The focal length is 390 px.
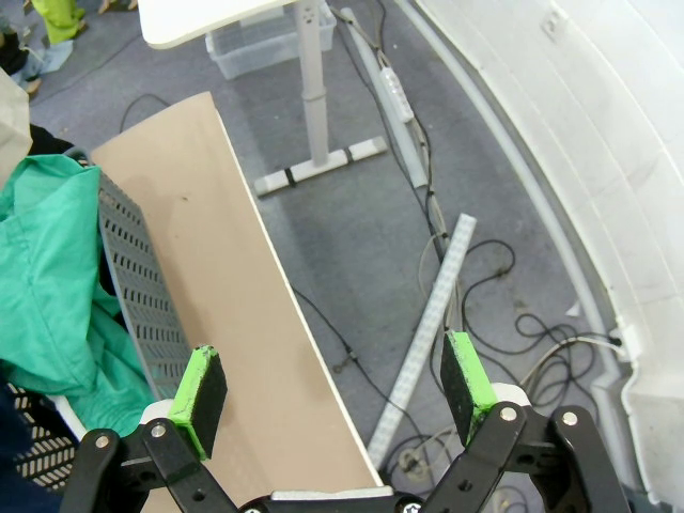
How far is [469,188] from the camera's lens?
4.504 feet

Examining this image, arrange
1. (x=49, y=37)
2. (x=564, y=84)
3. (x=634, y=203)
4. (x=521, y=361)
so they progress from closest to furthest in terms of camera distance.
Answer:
(x=634, y=203) < (x=564, y=84) < (x=521, y=361) < (x=49, y=37)

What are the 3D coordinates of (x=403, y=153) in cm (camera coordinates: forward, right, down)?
(139.4, 22.6, -41.8)

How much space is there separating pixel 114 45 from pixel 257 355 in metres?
2.043

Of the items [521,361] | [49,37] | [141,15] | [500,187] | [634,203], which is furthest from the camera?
[49,37]

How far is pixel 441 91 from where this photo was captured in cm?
146.3

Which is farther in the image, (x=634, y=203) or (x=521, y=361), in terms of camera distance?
(x=521, y=361)

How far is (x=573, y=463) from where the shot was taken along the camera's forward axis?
0.071m

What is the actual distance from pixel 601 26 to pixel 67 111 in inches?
86.16

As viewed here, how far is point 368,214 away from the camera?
1358mm

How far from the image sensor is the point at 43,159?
10.85 inches

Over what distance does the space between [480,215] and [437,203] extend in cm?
16.5

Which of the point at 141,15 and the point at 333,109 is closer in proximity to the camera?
the point at 141,15

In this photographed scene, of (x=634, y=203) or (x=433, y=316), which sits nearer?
(x=634, y=203)

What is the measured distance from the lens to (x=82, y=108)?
147.2 cm

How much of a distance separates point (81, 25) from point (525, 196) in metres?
2.522

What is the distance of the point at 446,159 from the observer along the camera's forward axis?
1.397 meters

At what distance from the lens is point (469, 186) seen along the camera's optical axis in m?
1.374

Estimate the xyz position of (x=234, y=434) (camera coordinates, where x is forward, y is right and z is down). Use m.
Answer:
(0.368, -0.112, 0.174)

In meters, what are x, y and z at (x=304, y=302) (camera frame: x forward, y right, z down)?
(1.295, -0.128, 0.123)

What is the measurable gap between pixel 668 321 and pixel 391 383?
3.122ft

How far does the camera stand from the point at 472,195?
1.368m

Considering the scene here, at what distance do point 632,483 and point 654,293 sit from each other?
801 millimetres
